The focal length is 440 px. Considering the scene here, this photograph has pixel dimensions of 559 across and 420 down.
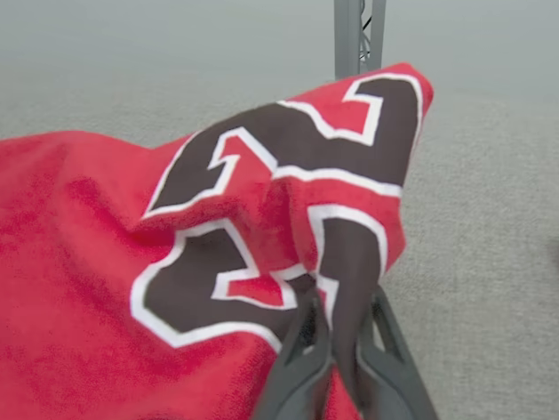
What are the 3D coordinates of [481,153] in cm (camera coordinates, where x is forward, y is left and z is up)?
(26.5, -12.5, 3.6)

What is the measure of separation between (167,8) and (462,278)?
632 mm

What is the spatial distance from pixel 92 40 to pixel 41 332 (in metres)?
0.682

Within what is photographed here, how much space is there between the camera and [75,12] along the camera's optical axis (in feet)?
2.374

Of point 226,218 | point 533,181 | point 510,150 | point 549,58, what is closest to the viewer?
point 226,218

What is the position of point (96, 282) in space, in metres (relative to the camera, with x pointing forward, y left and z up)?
(0.164, 0.065, -0.026)

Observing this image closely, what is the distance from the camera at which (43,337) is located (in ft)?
0.543

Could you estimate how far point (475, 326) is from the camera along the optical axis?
0.163 meters

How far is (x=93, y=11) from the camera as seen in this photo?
715 millimetres

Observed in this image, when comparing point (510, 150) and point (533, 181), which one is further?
point (510, 150)

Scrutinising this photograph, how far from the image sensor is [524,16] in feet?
1.779

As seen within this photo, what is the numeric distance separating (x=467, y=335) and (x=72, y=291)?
0.153 m

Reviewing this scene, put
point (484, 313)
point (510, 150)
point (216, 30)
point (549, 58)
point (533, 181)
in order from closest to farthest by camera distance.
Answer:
point (484, 313) < point (533, 181) < point (510, 150) < point (549, 58) < point (216, 30)

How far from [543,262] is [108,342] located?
7.24 inches

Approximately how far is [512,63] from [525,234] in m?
0.474

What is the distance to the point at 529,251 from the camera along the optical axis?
193 millimetres

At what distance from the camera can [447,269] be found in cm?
18.8

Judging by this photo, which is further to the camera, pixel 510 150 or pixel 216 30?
pixel 216 30

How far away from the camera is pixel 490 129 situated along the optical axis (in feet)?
0.963

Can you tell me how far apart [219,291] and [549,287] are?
14.1 centimetres

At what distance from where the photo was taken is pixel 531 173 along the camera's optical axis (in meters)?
0.246

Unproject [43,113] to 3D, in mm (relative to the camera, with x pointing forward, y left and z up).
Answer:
(335, 163, 66)

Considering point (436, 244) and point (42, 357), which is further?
point (436, 244)
